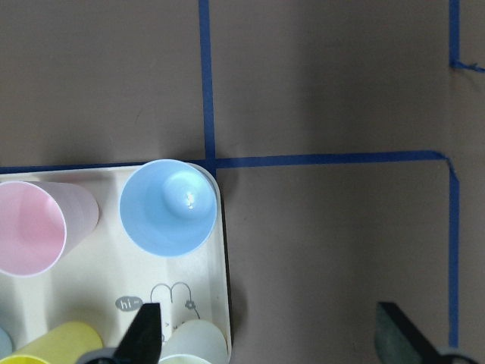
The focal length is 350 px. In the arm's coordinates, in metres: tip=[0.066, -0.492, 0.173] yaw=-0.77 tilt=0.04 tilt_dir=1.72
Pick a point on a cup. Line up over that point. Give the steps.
Cup: pixel (46, 216)
Where the gripper would land: (263, 229)
Offset right in the image: about -0.202 m
Offset up in the image: about 0.016 m
Image right, in the arm's axes = (cos(yaw), sin(yaw)) = (cos(-0.77), sin(-0.77)) = (0.718, -0.696)
Image up, in the arm's axes = (-sin(yaw), cos(yaw)) = (0.696, 0.718)
Move = offset right * image right + offset up * image up = -0.202 * (0.718, -0.696) + 0.016 * (0.696, 0.718) = (-0.134, 0.152) m
Goal = tip + move = (0.066, -0.492) + (-0.134, 0.152) = (-0.068, -0.340) m
Length of the move = sqrt((-0.134)^2 + 0.152^2) = 0.203 m
Already lined up (within 0.02 m)? 0.203 >= 0.02, so no
